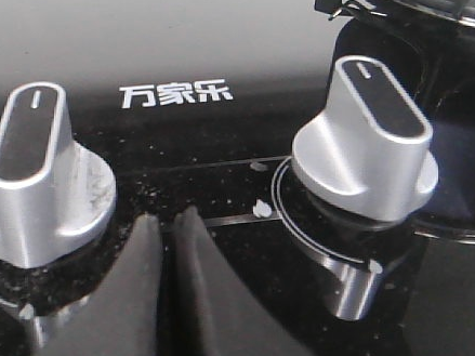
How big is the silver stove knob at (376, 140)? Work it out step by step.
True size ≈ 3.9 cm
Edges: (341, 207), (404, 90)
Size in pixels = √((404 - 341)² + (207 - 90)²) = 133 px
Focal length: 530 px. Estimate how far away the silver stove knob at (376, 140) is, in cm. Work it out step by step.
Distance from the camera = focal length · true size / size in pixels = 530 · 3.9 / 133 = 15.5 cm
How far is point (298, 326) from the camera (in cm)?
14.3
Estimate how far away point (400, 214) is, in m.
0.153
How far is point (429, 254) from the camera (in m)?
0.162
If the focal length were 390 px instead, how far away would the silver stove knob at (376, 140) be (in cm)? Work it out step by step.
Distance from the camera = focal length · true size / size in pixels = 390 · 3.9 / 133 = 11.4 cm
